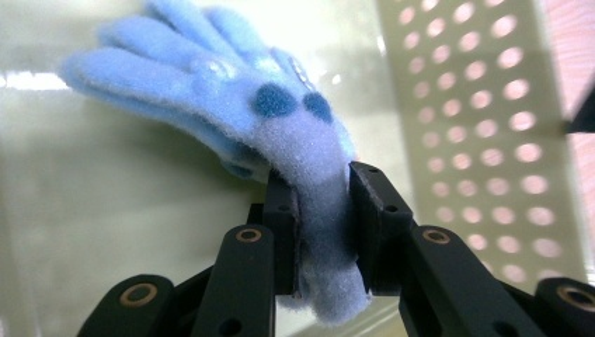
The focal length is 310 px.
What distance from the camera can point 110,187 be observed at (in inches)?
4.65

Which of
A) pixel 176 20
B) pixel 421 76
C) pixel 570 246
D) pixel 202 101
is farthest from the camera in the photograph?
pixel 421 76

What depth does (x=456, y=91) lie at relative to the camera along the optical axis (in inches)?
6.44

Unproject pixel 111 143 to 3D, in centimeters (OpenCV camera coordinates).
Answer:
(-7.3, -1.0, 11.9)

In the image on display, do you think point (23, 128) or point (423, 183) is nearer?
point (23, 128)

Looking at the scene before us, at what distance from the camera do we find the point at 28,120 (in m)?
0.107

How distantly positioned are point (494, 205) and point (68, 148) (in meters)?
0.194

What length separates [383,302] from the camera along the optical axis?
174 millimetres

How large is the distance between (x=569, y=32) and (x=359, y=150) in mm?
391

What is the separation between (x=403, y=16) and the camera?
0.182 m

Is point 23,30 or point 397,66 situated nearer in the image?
point 23,30

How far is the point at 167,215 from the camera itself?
0.419 ft

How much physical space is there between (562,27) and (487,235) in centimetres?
36.4

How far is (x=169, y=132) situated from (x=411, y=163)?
143mm

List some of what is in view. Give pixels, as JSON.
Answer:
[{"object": "fuzzy blue glove", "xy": [232, 98]}]

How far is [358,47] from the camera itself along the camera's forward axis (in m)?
0.188

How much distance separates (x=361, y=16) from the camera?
0.191 meters

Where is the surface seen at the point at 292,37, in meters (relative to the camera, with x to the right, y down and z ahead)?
(-0.003, -0.071, 0.165)
